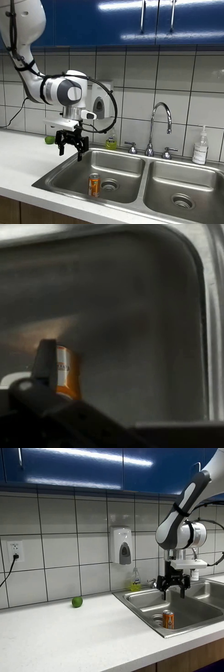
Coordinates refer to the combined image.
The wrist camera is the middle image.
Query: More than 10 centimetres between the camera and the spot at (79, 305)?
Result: Yes
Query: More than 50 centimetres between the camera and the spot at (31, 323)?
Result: No
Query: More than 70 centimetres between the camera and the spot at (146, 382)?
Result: No
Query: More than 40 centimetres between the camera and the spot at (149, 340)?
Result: No
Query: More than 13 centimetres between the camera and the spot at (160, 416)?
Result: Yes
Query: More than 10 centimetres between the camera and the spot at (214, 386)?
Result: Yes
